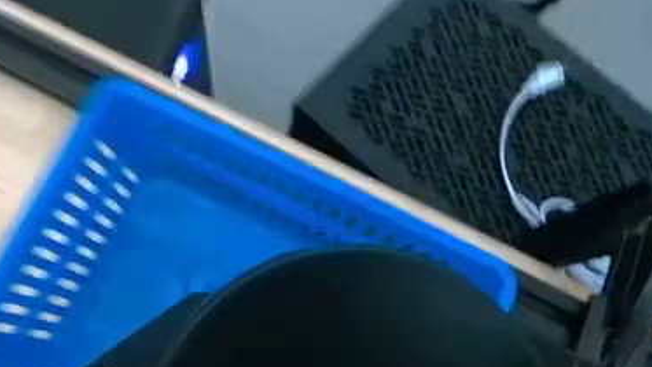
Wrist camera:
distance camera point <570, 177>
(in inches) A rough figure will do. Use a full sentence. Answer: The estimated depth of point <570, 177> from the camera is 22 in.
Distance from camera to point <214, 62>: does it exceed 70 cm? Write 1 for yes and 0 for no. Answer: 1
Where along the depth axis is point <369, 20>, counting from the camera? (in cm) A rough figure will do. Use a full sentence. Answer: From where the picture was taken, point <369, 20> is about 121 cm away.
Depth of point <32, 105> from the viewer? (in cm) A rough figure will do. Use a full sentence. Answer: Looking through the camera, point <32, 105> is about 24 cm away.
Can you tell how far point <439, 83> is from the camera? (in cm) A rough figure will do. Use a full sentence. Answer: From where the picture was taken, point <439, 83> is about 58 cm away.
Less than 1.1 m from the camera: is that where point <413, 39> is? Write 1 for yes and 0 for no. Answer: 1
